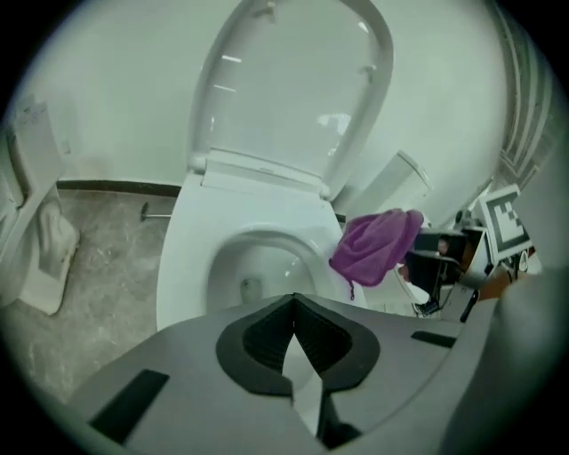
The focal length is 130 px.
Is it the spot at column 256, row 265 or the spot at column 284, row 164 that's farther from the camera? The spot at column 256, row 265.
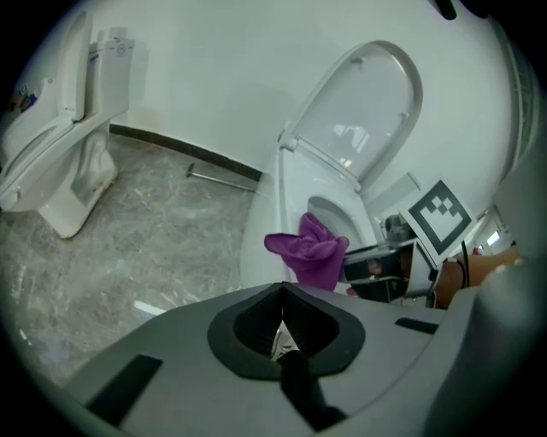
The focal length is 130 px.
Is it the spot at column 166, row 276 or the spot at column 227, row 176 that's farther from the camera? The spot at column 227, row 176.
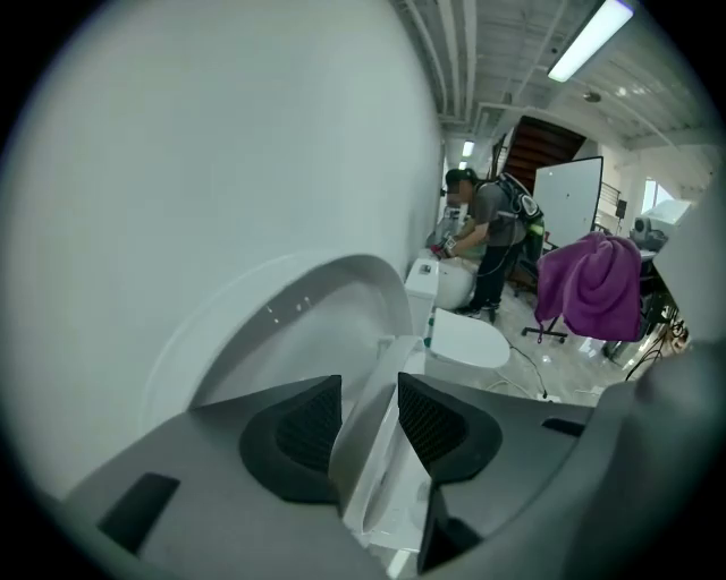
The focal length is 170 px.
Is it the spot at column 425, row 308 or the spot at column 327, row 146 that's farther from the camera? The spot at column 425, row 308.
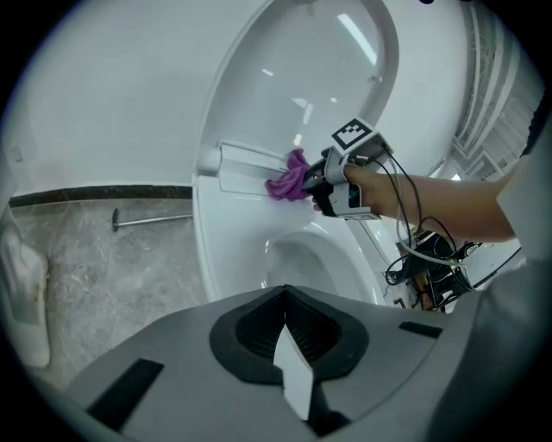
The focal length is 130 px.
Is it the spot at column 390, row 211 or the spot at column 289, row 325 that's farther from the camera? The spot at column 390, row 211.
